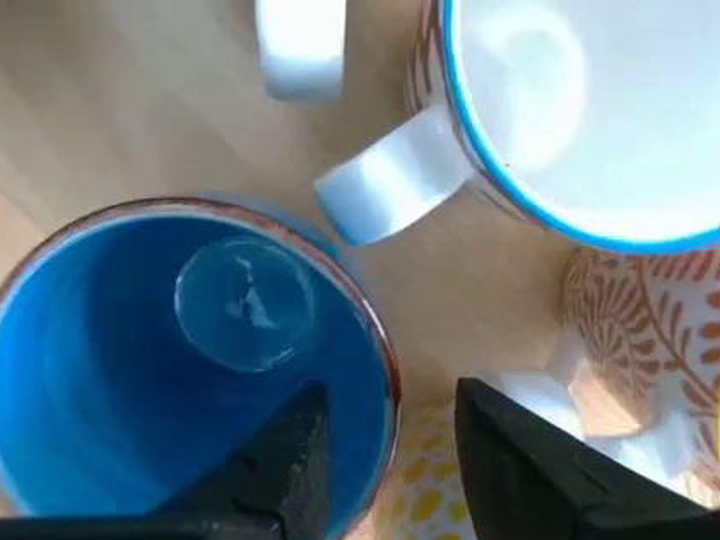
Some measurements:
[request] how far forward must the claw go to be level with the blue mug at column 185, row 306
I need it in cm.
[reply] 10.0 centimeters ahead.
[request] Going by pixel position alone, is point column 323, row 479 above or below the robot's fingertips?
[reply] In the shot, point column 323, row 479 is below the robot's fingertips.
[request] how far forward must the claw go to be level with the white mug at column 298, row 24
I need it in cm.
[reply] 2.1 centimeters ahead.
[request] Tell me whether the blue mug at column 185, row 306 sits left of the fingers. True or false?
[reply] true
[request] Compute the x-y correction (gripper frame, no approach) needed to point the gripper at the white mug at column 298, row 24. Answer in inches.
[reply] The gripper should go 0.8 inches left and 2.7 inches up.
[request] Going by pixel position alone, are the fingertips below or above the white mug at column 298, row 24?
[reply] The fingertips appear below the white mug at column 298, row 24 in the 2D image.
